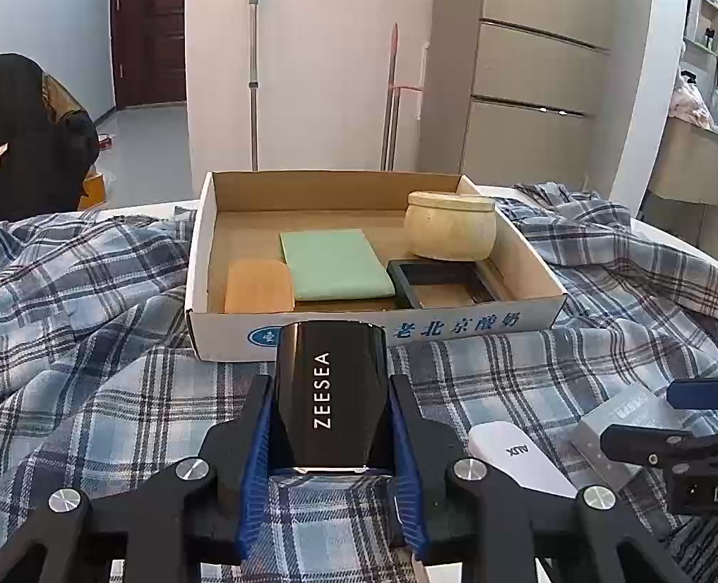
Relative to the camera, the spot at pixel (625, 449) sits at a depth of 17.0 centimeters.
The range from the camera to the spot at pixel (310, 361) is 10.8 centimeters.
The spot at pixel (374, 205) appears at a camera distance of 40.0 centimeters.
The 3D distance between the spot at pixel (625, 449) and the spot at pixel (129, 80) comes to 457.1 centimeters.
In this image, the depth of the spot at pixel (265, 394) is roughly 10.4 centimeters.
